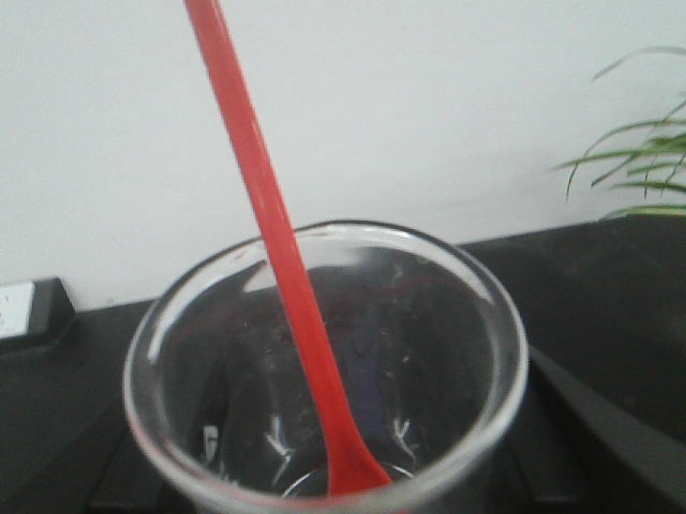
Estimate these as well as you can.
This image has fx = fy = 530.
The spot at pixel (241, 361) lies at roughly 0.119 m from the camera.
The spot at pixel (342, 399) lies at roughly 0.102 m from the camera.
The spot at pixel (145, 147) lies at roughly 0.756 m from the camera.
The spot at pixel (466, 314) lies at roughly 0.106 m from the camera.
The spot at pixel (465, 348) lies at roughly 0.105 m from the camera.
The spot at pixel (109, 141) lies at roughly 0.749 m from the camera.
